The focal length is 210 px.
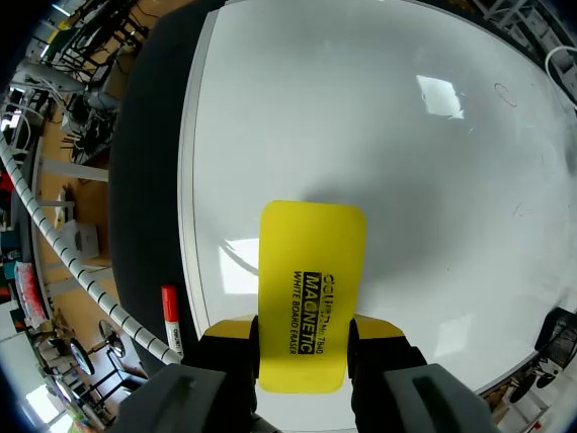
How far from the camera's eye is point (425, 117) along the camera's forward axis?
148 mm

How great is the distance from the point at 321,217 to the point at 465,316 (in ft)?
0.638

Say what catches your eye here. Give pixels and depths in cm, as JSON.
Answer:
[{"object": "yellow eraser", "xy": [311, 294], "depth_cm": 8.6}]

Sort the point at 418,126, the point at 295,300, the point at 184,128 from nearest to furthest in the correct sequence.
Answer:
the point at 295,300, the point at 418,126, the point at 184,128

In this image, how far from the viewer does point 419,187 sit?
14.9cm

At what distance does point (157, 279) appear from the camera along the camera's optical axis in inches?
7.22

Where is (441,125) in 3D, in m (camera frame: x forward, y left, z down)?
(0.145, -0.138, -0.086)

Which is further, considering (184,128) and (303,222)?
(184,128)

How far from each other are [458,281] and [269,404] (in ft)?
0.754

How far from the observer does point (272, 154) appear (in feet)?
0.537

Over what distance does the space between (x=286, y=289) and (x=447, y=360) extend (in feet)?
0.709

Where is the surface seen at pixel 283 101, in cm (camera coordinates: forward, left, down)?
(16.3, 0.5, -9.8)

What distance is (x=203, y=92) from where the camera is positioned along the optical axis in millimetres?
173

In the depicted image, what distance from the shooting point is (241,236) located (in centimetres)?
16.6

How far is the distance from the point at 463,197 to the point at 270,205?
0.171 meters

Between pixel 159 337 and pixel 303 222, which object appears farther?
pixel 159 337

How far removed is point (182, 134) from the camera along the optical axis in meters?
0.175

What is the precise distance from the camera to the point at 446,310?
0.143 m
